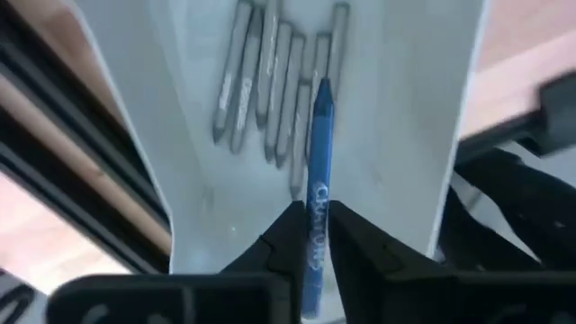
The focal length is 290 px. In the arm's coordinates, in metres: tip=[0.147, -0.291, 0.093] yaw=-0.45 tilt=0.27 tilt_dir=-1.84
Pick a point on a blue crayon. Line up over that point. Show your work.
Blue crayon: pixel (320, 171)
Where the gripper would land: (298, 106)
Error right in the picture ≈ -0.001 m
Error up in the picture ≈ 0.022 m (as if seen from straight overhead; perspective puts the point's pixel below the landing spot)
Picture right, in the arm's axes = (cos(yaw), sin(yaw)) = (cos(-0.45), sin(-0.45)) = (0.900, -0.435)
Picture up, in the arm's axes = (-sin(yaw), cos(yaw)) = (0.435, 0.900)
Move = error right · picture right + error up · picture up = -0.001 · (0.900, -0.435) + 0.022 · (0.435, 0.900) = (0.009, 0.020) m
Target = tip + move = (0.147, -0.291) + (0.009, 0.020) = (0.156, -0.271) m
Length of the move = √(0.009² + 0.020²) = 0.022 m
Lined up before moving (within 0.02 m)? 0.022 ≥ 0.02, so no
